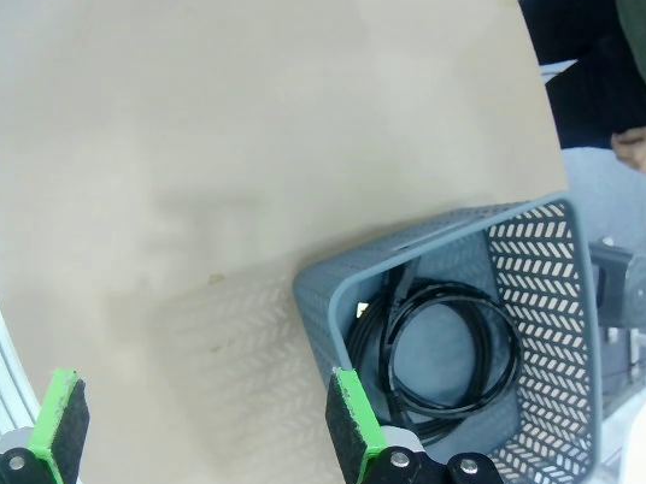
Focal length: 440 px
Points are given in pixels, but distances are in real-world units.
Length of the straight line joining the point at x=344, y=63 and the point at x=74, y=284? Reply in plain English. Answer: Close to 30.0 centimeters.
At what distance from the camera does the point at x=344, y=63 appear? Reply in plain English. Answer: 37.2 centimeters.
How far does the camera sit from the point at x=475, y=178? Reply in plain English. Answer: It's 41.8 centimeters away.
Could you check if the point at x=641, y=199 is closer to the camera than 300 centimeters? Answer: yes
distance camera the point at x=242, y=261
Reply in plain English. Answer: 35.5 centimeters.
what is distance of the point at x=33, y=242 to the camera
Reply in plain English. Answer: Close to 30.2 centimeters.
